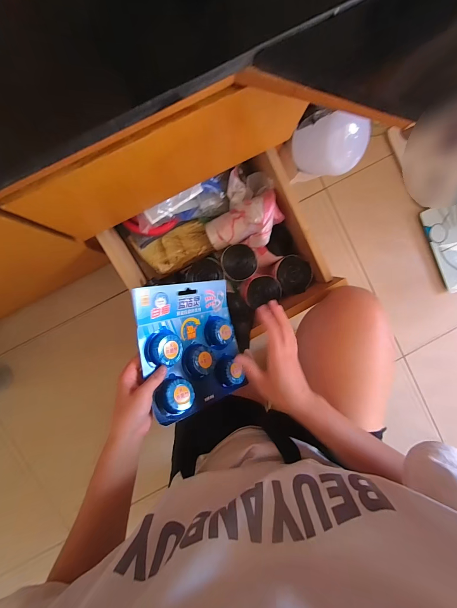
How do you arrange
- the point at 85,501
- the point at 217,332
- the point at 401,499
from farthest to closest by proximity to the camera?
the point at 217,332, the point at 85,501, the point at 401,499

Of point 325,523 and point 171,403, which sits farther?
point 171,403

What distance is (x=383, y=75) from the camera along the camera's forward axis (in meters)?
0.651

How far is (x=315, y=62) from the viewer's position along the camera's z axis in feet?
2.188

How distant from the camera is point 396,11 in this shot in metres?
0.575

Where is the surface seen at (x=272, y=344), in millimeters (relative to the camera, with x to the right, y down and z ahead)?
(67, 62, 410)

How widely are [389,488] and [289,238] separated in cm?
49.2

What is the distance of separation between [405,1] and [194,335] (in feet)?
2.689

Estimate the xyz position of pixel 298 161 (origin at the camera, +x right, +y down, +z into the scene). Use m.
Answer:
(0.155, -0.313, 0.591)

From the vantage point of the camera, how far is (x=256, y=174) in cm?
59.2

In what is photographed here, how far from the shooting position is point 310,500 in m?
0.256

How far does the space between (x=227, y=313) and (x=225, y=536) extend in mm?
369

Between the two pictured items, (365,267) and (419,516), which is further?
(365,267)

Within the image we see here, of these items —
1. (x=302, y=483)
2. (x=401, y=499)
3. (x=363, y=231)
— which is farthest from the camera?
(x=363, y=231)

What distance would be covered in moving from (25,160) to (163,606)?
0.768m

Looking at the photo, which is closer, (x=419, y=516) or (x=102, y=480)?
(x=419, y=516)

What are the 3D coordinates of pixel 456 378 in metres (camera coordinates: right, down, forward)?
(1.040, 0.339, 1.227)

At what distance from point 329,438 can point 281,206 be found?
44.8cm

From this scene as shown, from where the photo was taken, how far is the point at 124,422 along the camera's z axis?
1.227 ft

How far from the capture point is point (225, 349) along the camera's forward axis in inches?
20.37

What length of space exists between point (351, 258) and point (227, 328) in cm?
56.4

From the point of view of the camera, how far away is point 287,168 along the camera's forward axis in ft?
1.995

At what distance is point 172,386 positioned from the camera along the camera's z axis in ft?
1.354
